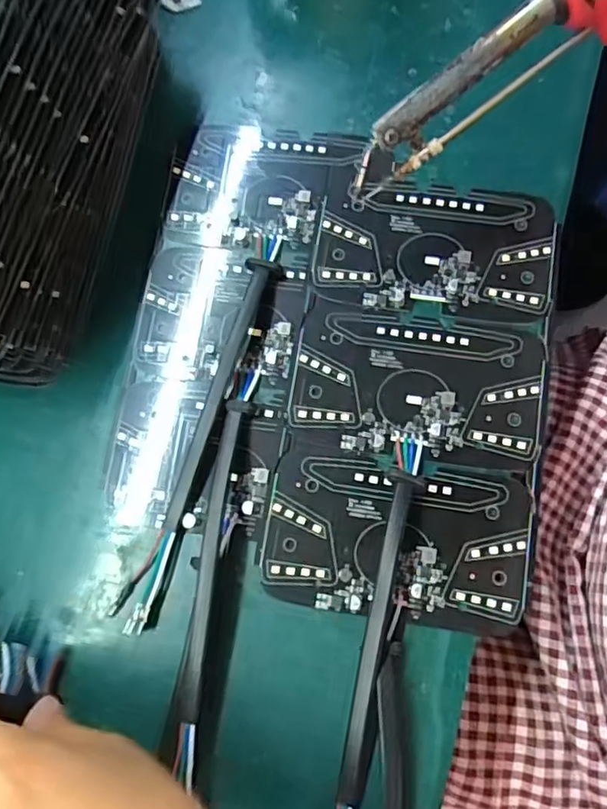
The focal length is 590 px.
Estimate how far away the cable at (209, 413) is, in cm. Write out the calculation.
Endpoints: (282, 238), (127, 633)
Actual size ≈ 22.3 cm
Size in pixels = √((282 − 127)² + (633 − 238)²) = 424 px
Depth = focal length × actual size / size in pixels = 590 × 22.3 / 424 = 31.0 cm
